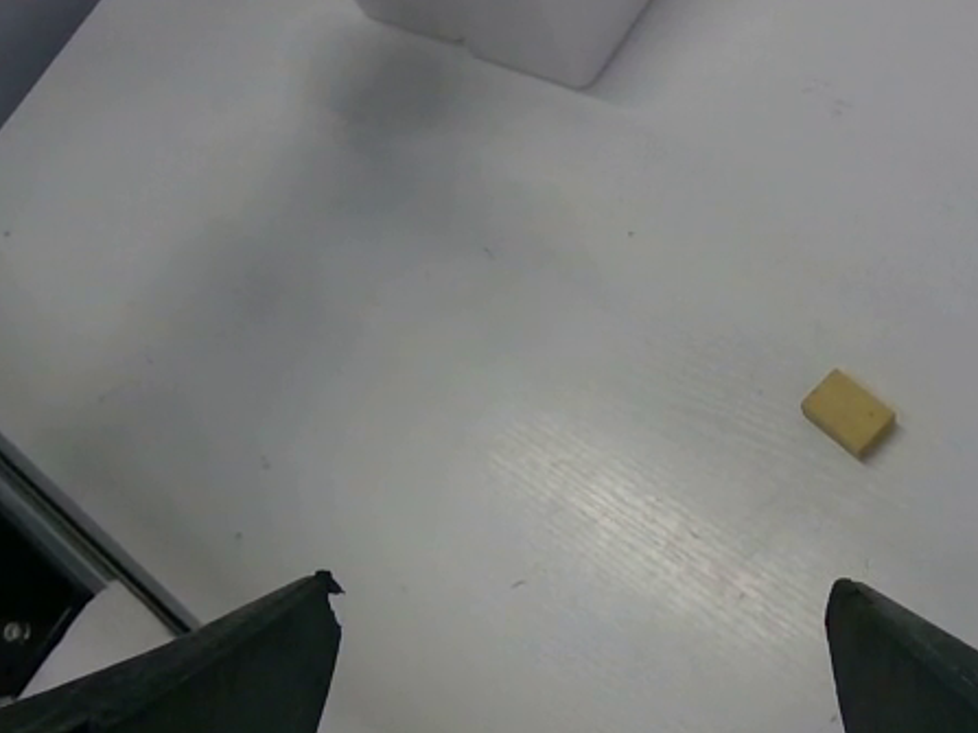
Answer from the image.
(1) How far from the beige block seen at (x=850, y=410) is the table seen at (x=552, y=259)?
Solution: 172 millimetres
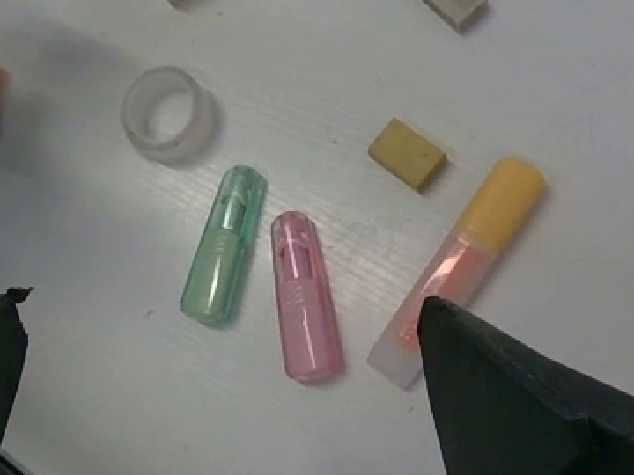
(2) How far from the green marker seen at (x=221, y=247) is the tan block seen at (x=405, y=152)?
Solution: 104 millimetres
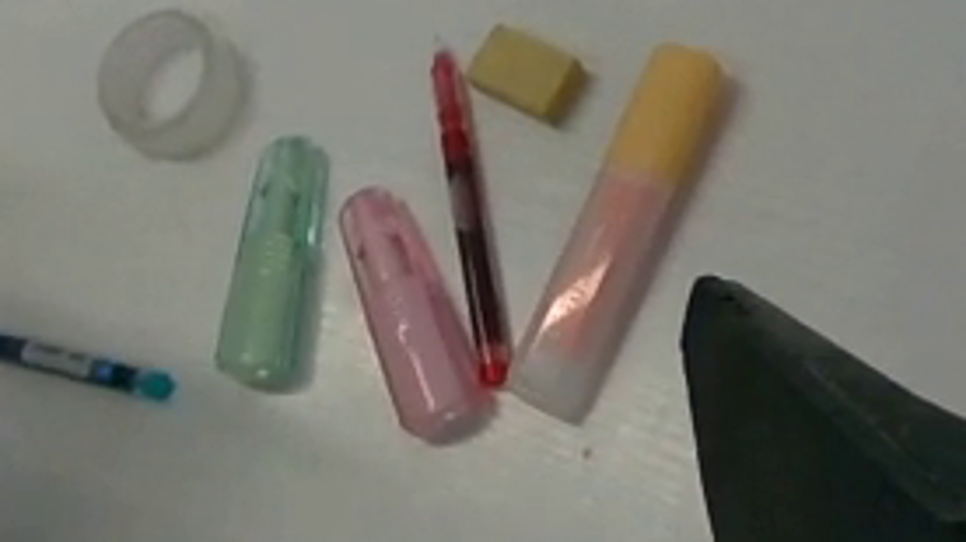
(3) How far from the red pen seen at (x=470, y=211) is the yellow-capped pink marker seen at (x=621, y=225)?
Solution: 53 millimetres
